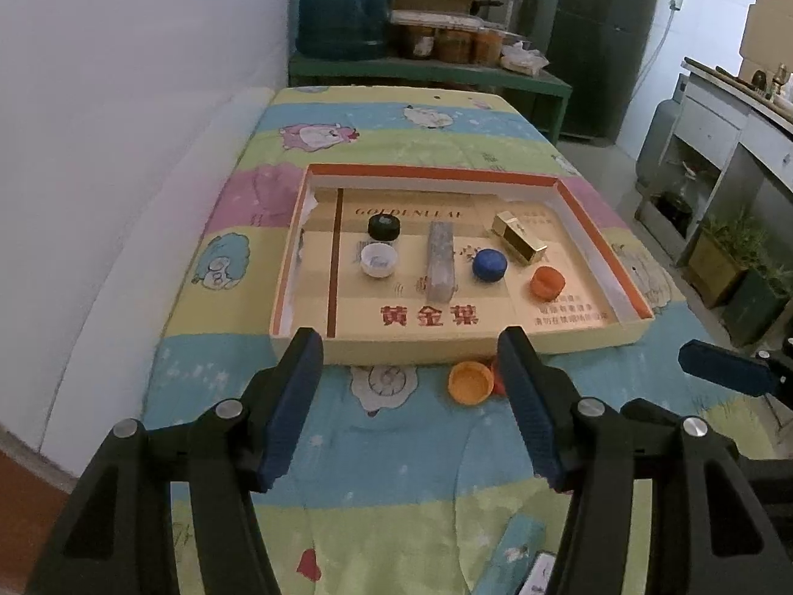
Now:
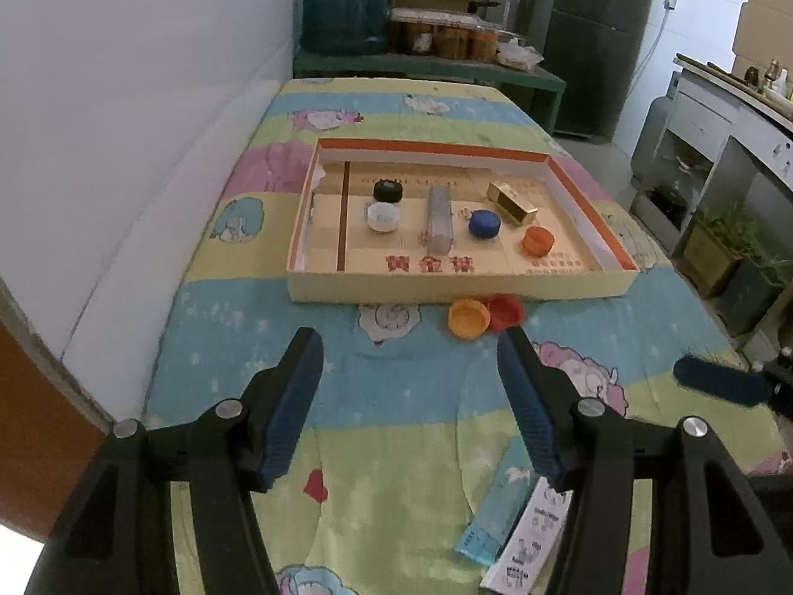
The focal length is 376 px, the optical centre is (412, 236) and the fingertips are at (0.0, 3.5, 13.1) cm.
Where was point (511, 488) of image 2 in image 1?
[510, 568]
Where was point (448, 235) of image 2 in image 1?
[449, 281]
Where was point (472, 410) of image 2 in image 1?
[471, 485]
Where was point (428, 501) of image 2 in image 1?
[423, 580]
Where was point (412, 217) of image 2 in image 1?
[410, 259]
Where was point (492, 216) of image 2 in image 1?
[497, 256]
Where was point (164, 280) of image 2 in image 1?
[146, 327]
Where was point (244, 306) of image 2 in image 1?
[228, 366]
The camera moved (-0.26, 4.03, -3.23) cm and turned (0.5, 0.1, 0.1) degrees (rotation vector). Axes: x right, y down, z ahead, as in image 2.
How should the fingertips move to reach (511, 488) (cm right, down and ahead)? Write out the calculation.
Match in image 1: (510, 568)
Lens distortion: too large to triangulate
Depth by eye: about 16.8 cm
Right of the camera: about 5.5 cm
Down from the camera: about 14.0 cm
From the fingertips = (right, down, depth) - fingertips = (5.5, 14.0, 16.8) - (0.0, 3.5, 13.1) = (5.5, 10.5, 3.7) cm
Would closing now pinch that exact spot? no
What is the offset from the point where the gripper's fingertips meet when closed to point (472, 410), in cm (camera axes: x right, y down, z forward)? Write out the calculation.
Match in image 1: (471, 485)
Lens distortion: too large to triangulate
Depth by eye: about 21.7 cm
Right of the camera: about 3.8 cm
Down from the camera: about 11.0 cm
From the fingertips = (right, down, depth) - fingertips = (3.8, 11.0, 21.7) - (0.0, 3.5, 13.1) = (3.8, 7.5, 8.6) cm
Would closing now pinch that exact spot? no
